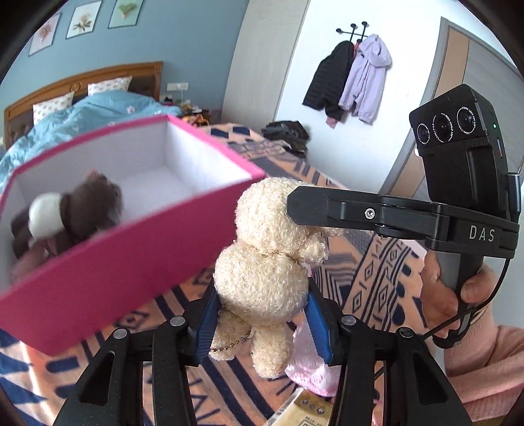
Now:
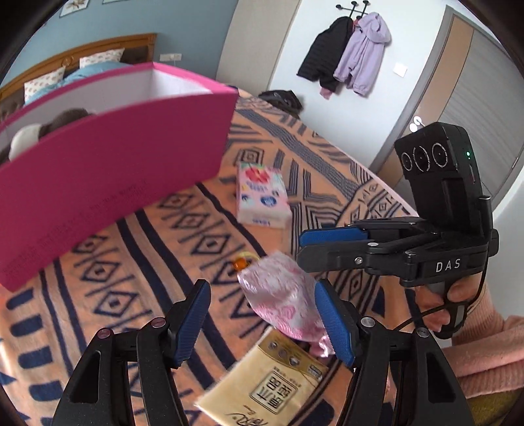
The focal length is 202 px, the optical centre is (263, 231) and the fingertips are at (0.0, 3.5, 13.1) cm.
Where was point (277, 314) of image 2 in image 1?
[308, 381]
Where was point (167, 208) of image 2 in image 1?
[202, 285]
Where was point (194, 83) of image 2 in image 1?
[216, 151]
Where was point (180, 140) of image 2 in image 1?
[209, 229]
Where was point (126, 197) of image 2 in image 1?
[160, 277]
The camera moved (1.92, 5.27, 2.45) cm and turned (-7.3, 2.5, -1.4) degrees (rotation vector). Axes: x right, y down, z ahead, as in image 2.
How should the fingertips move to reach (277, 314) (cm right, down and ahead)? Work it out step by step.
In image 1: (308, 381)
Lens distortion: too large to triangulate
Estimated depth ≈ 11.8 cm
Right of the camera ≈ 0.9 cm
Down from the camera ≈ 5.2 cm
Offset = (right, down, depth) − fingertips = (0.9, 5.2, 11.8) − (0.0, 3.5, 13.1) = (0.9, 1.7, -1.3) cm
Between the fingers? maybe
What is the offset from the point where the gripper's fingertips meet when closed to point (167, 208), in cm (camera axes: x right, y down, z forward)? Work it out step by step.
In image 1: (202, 285)
Lens distortion: too large to triangulate
Estimated depth ≈ 18.4 cm
Right of the camera ≈ -9.6 cm
Down from the camera ≈ -2.2 cm
Offset = (right, down, depth) − fingertips = (-9.6, -2.2, 18.4) − (0.0, 3.5, 13.1) = (-9.6, -5.7, 5.3) cm
Between the fingers? no
